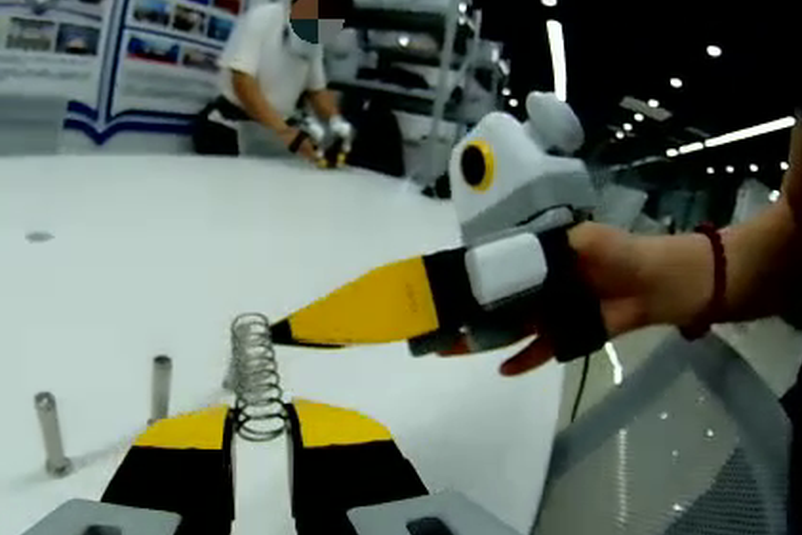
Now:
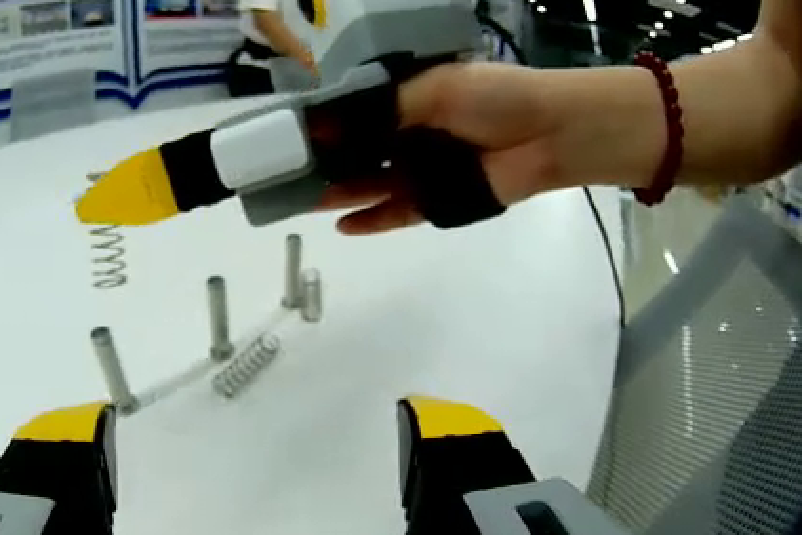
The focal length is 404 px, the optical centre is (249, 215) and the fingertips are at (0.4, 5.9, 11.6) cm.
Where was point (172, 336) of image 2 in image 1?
[110, 404]
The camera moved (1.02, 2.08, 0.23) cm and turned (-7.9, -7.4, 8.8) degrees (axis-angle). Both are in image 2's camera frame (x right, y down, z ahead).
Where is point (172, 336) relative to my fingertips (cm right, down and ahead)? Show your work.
In image 1: (110, 404)
Lens distortion: too large to triangulate
Estimated depth ~ 27.6 cm
Right of the camera ~ -5.5 cm
Down from the camera ~ 8.6 cm
From the fingertips = (right, down, depth) - fingertips = (-5.5, 8.6, 27.6) - (0.4, 5.9, 11.6) = (-5.9, 2.7, 16.0) cm
Would closing now pinch that exact spot? no
